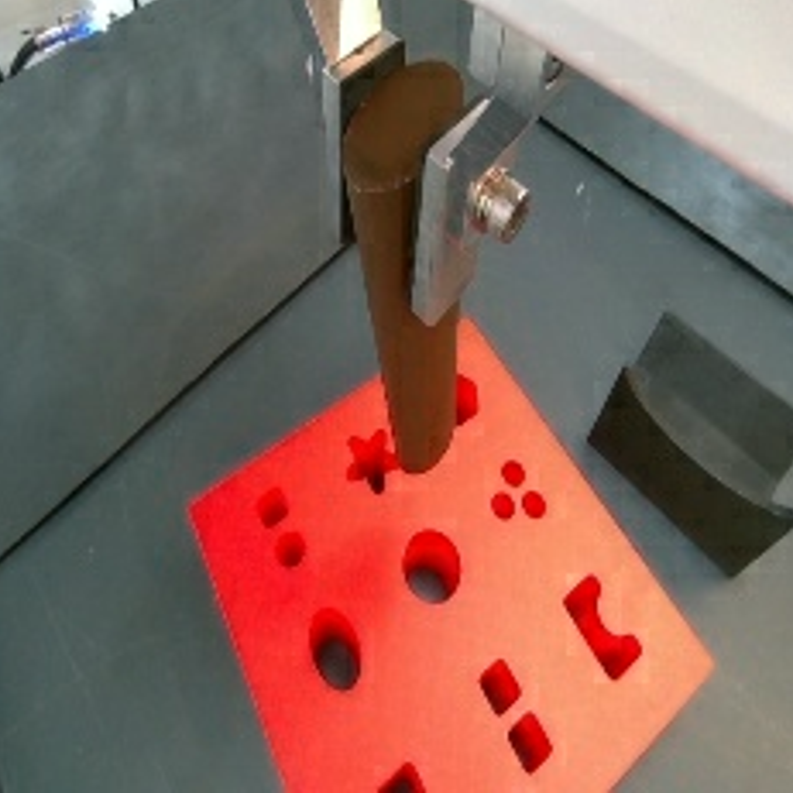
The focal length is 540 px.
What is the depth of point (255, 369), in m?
0.45
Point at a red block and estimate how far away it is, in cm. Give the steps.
Position in the image: (482, 619)
Endpoints: (270, 733), (603, 508)
Span in the image = √((603 − 270)² + (733 − 508)²) = 402 px
Actual span ≈ 22.5 cm
Distance from the camera = focal length × actual span ÷ span in the image = 540 × 22.5 ÷ 402 = 30.2 cm
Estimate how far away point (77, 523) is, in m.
0.39
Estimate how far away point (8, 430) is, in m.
0.37
